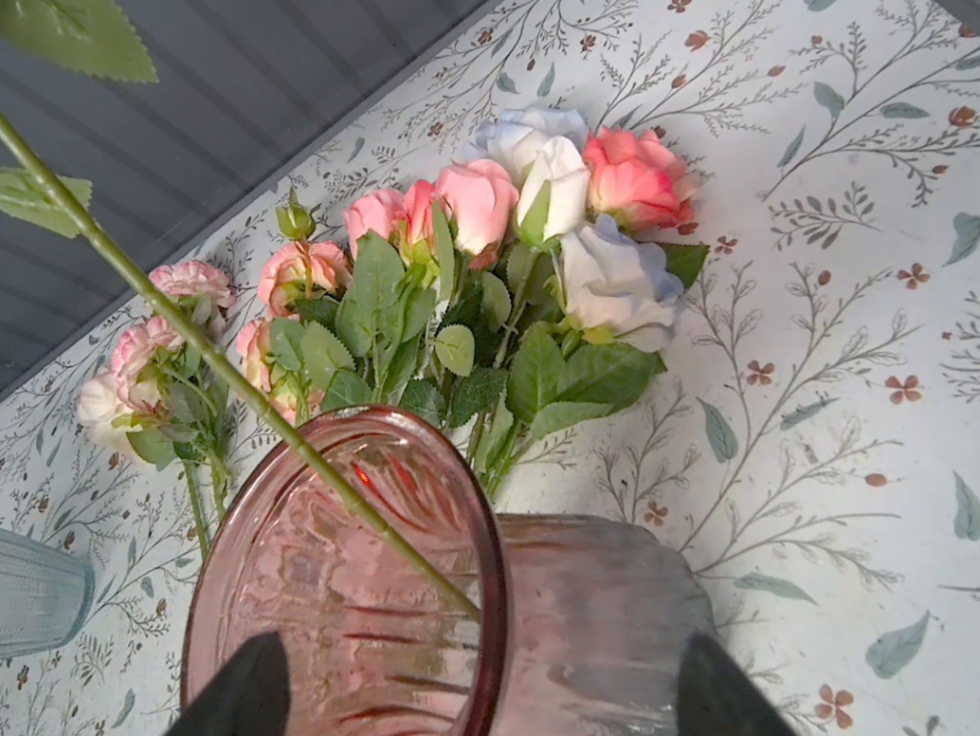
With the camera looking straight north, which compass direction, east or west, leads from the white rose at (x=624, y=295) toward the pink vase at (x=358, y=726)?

west

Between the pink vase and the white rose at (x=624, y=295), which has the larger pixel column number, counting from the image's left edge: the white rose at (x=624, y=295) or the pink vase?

the white rose

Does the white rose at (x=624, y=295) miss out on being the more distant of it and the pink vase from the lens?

no

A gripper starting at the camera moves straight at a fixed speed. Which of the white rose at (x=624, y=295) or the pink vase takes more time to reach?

the white rose

